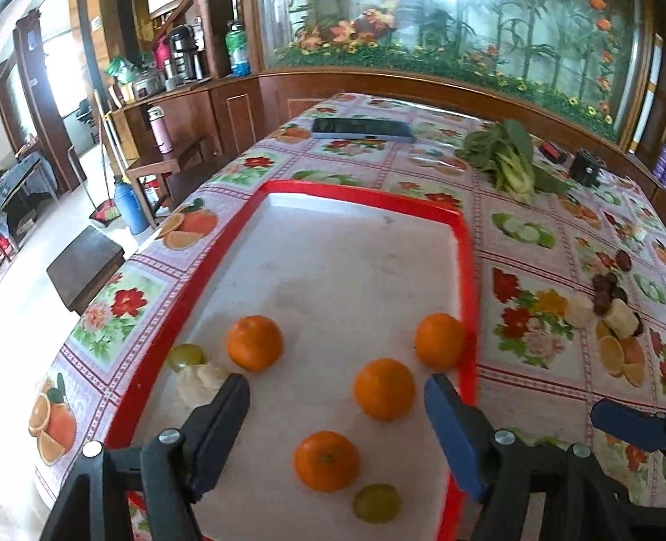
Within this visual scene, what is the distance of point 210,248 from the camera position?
222 mm

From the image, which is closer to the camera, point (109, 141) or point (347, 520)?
point (347, 520)

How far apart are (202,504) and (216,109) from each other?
1.489m

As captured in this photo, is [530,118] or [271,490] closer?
[271,490]

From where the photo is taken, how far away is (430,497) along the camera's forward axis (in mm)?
122

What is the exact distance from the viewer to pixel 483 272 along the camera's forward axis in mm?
241

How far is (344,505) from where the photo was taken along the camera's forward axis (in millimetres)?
122

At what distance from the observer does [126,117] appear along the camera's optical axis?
1.328 meters

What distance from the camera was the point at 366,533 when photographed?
4.34 inches

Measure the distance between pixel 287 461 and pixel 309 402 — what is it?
0.132 ft

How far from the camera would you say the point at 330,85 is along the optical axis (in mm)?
1110

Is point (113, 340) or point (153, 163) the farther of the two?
point (153, 163)

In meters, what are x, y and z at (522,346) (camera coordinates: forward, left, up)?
(0.188, -0.149, -0.056)

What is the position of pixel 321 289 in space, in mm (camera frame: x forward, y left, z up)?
(226, 9, -15)

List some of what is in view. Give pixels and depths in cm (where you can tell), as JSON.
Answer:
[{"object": "leafy green vegetable", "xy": [506, 158], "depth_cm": 32.6}, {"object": "phone", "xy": [363, 129], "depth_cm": 43.1}, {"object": "red-rimmed white tray", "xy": [468, 277], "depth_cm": 20.3}, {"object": "small black cylinder", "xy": [587, 167]}, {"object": "dark stool", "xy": [85, 263], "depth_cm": 67.6}]

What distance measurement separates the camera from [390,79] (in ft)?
3.339

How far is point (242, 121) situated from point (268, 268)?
1339 millimetres
